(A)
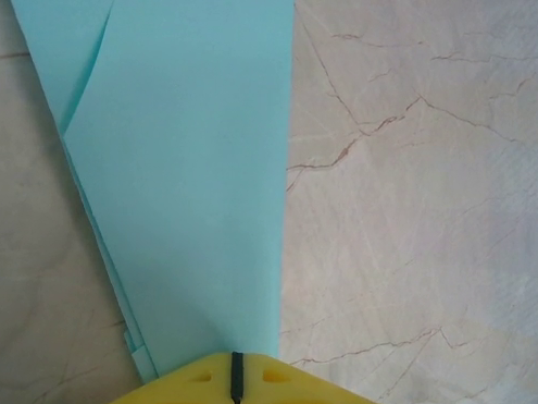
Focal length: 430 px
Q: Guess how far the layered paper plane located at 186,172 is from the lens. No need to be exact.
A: ~8 cm
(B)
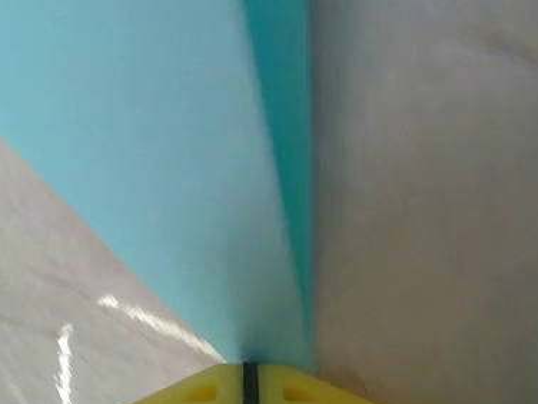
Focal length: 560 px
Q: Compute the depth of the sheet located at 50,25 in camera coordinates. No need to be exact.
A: ~8 cm
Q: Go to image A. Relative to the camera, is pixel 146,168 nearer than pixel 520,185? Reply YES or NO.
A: YES
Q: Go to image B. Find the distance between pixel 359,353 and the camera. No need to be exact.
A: ~8 cm
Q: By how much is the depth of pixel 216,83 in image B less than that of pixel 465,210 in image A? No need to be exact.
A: 11 cm
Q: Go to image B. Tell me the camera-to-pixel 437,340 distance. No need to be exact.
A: ~8 cm
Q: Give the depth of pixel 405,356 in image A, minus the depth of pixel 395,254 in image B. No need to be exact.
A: 8 cm
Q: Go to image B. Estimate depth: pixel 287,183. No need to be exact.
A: ~7 cm
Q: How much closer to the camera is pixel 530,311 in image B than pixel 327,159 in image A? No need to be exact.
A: 5 cm
